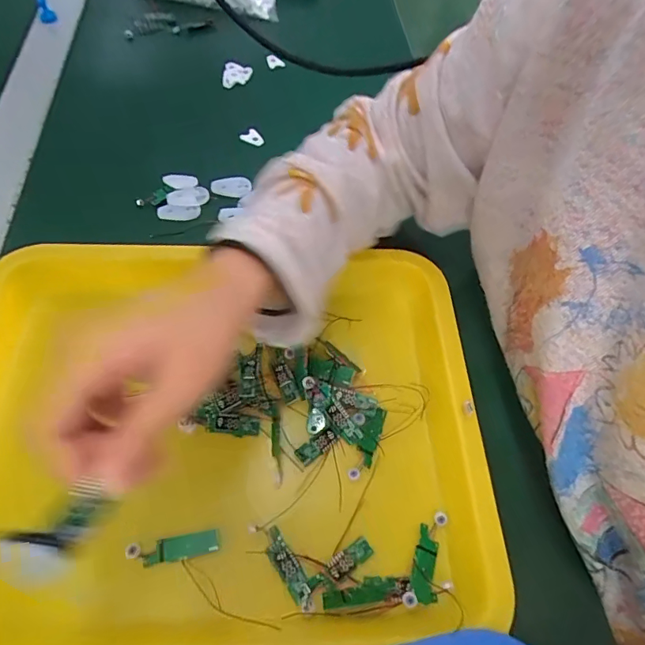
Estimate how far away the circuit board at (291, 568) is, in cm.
26.5
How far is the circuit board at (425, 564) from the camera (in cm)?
26.6
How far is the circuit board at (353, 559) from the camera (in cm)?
26.7
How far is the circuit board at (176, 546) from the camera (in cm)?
26.7
